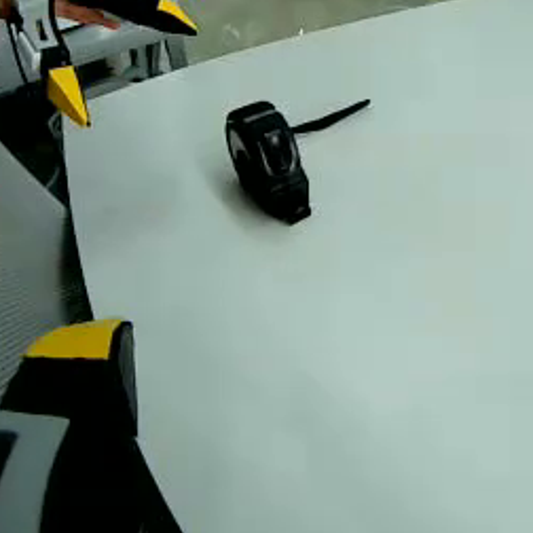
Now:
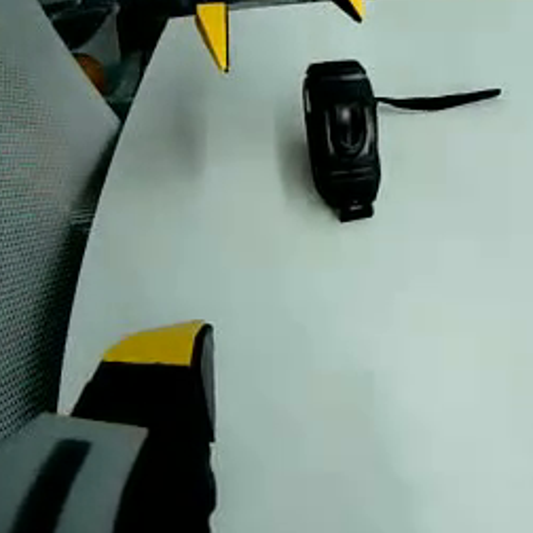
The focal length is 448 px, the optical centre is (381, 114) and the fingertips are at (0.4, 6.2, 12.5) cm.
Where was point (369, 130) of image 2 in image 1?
[292, 148]
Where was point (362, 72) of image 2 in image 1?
[273, 108]
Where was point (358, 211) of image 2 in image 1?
[302, 212]
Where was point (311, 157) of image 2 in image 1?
[245, 187]
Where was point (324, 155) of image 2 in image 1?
[263, 177]
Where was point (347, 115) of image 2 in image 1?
[276, 139]
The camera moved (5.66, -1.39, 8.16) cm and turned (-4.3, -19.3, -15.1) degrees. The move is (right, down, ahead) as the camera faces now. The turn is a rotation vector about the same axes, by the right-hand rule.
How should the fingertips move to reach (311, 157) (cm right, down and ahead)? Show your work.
In image 1: (245, 187)
Lens distortion: small
With the camera's turn undone = (245, 187) rotated by (4.3, 19.3, 15.1) degrees = (390, 134)
Parallax in x = 390 − 311 = 79 px
Pixels from centre = 390 − 381 = 9 px
Depth = (focal length × move right − pixels from centre × move ahead) ÷ parallax = (448 × 5.66 − 9 × 8.16) ÷ 79 = (2535.68 − 73.44) ÷ 79 = 2462.24 ÷ 79 = 31.2 cm
Right of the camera = (x − centre x) × depth ÷ focal length = (311 − 381) × 31.2 ÷ 448 = -4.9 cm
Down from the camera = (y − centre y) × depth ÷ focal length = (157 − 114) × 31.2 ÷ 448 = 3.0 cm
Offset = (right, down, depth) − fingertips = (-4.9, 3.0, 31.2) − (0.4, 6.2, 12.5) = (-5.3, -3.2, 18.7) cm
Is that point where the fingertips would close? no
